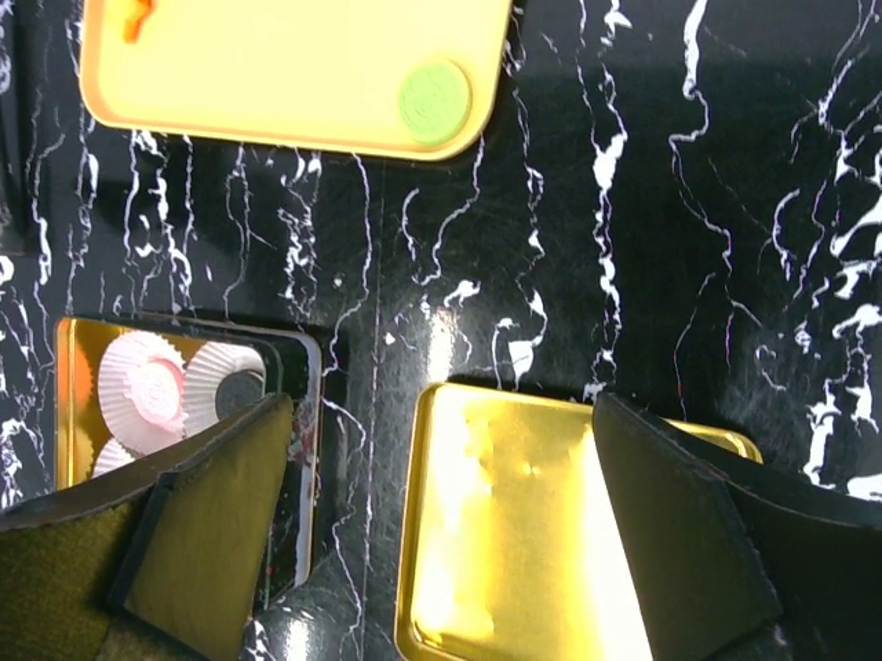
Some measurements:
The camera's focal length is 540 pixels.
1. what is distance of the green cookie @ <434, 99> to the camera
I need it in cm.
29.2 centimeters
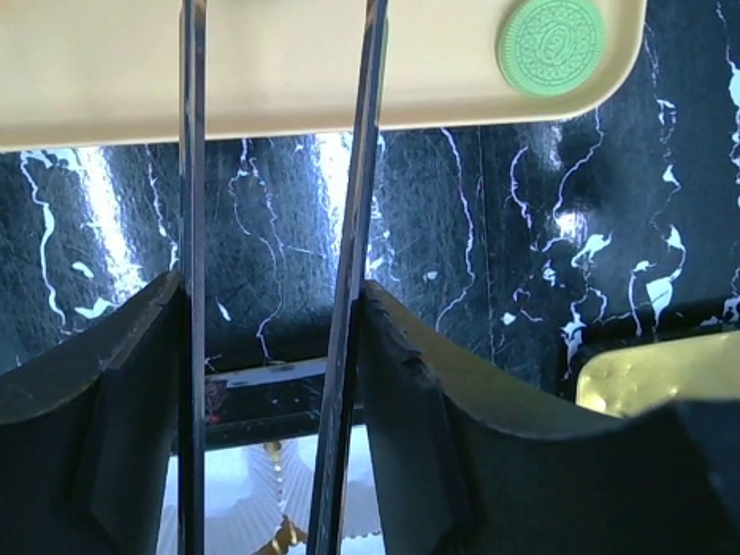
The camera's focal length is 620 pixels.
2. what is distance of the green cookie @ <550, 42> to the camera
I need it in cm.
26.2 centimeters
